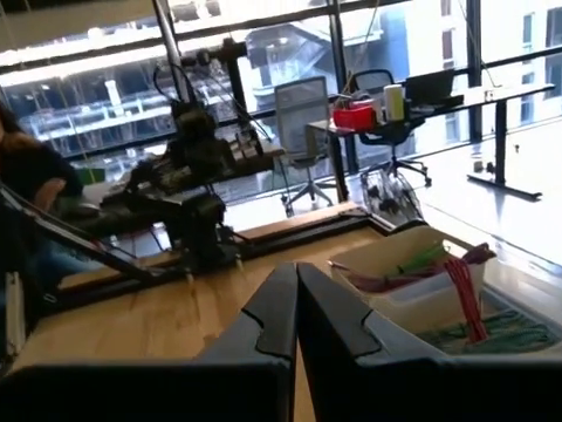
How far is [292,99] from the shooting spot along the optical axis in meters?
3.494

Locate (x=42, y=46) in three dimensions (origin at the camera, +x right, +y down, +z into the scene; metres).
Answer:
(-2.072, -1.430, 3.170)

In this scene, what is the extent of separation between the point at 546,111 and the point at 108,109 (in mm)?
4989

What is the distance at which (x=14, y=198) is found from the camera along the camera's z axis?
2.253ft

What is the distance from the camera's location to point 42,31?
303.9 centimetres

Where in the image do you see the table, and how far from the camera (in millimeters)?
[116, 333], 642 millimeters

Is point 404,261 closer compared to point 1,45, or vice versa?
point 404,261

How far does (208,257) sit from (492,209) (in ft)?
8.956

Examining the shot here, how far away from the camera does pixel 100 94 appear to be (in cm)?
339.7

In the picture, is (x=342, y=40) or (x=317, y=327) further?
(x=342, y=40)

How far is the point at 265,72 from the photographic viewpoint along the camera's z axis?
3.855 meters

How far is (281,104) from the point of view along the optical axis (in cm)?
349.1

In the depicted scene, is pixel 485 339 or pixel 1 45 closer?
pixel 485 339

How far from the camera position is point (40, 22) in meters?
3.016

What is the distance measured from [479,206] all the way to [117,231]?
2.743 metres

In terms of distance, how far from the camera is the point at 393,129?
2.634 meters

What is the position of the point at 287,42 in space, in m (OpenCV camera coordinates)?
(0.062, -1.698, 3.828)

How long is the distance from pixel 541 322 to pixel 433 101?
2597 millimetres
